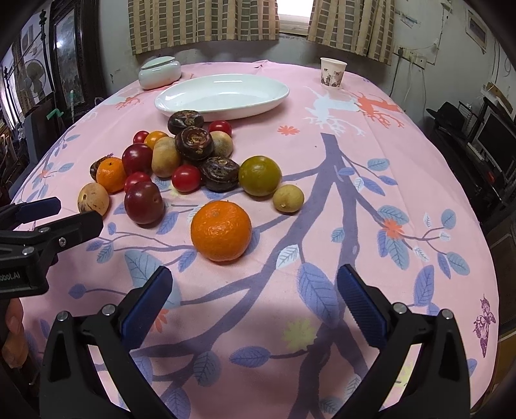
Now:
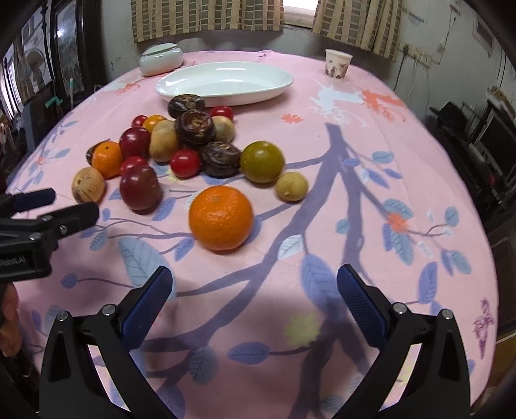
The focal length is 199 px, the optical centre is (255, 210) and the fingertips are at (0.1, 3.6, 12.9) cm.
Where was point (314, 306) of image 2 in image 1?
[311, 312]
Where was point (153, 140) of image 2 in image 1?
[155, 156]
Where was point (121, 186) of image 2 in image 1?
[125, 201]
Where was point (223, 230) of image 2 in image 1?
[222, 243]
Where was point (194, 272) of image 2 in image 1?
[196, 282]
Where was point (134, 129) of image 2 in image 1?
[136, 145]
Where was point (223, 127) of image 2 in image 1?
[221, 143]
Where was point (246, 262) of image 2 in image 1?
[245, 272]
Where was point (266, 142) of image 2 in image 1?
[263, 157]
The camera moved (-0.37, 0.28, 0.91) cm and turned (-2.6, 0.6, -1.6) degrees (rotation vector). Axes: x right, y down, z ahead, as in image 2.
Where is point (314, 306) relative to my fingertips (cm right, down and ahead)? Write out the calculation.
Same point in image 1: (311, 312)
Lens distortion: too large to triangulate
Depth by eye ≈ 12.2 cm
Right of the camera ≈ 4.1 cm
Down from the camera ≈ 6.7 cm
Offset = (right, down, depth) − fingertips = (4.1, 6.7, 12.2) − (0.1, 3.6, 12.9) = (4.0, 3.1, -0.7) cm
Would the fingertips close on that exact spot? no
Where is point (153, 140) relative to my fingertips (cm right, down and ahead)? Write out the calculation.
Same point in image 1: (155, 156)
Lens distortion: too large to triangulate
Depth by eye ≈ 17.5 cm
Right of the camera ≈ -10.4 cm
Down from the camera ≈ -7.2 cm
Offset = (right, down, depth) − fingertips = (-10.4, -7.2, 17.5) − (0.1, 3.6, 12.9) = (-10.5, -10.8, 4.6) cm
Would the fingertips close on that exact spot? no
